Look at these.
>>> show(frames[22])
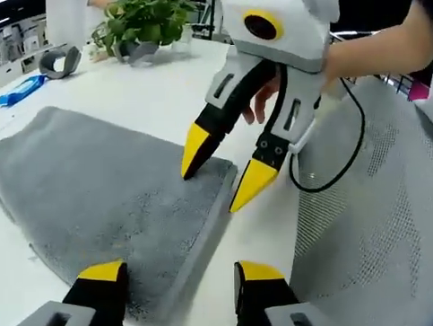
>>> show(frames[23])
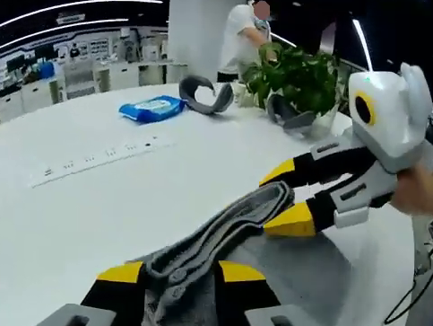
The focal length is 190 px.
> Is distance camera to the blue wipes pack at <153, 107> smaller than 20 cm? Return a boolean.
false
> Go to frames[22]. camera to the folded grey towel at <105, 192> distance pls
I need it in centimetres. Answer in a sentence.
Relative to the camera, the folded grey towel at <105, 192> sits at a depth of 15.7 cm.
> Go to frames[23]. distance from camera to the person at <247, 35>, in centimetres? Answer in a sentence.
Looking through the camera, the person at <247, 35> is about 105.9 cm away.
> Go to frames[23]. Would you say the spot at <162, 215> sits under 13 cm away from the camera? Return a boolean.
false
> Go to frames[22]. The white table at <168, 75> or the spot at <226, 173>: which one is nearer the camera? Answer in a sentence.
Looking at the white table at <168, 75> and the spot at <226, 173>, what sits nearer the lens is the spot at <226, 173>.
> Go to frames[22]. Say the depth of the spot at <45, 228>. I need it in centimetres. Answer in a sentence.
The camera's distance to the spot at <45, 228> comes out to 11.2 cm.
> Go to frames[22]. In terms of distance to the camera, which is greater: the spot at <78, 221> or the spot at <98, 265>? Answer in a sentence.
Ranking the spot at <78, 221> and the spot at <98, 265> by depth, the farther comes out as the spot at <78, 221>.
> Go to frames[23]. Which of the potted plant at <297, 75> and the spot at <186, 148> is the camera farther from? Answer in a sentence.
Between the potted plant at <297, 75> and the spot at <186, 148>, the more distant from the lens is the potted plant at <297, 75>.
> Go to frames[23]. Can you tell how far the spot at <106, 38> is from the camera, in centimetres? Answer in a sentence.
The distance from the camera to the spot at <106, 38> is 410.7 cm.
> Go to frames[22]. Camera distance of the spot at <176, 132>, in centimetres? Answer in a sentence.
From the lens, the spot at <176, 132> is about 26.4 cm away.
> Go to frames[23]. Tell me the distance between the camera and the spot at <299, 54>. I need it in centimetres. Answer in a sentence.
The camera depth at the spot at <299, 54> is 48.4 cm.
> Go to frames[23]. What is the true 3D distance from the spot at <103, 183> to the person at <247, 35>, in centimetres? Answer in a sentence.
The straight-line distance between the spot at <103, 183> and the person at <247, 35> is 126.7 cm.
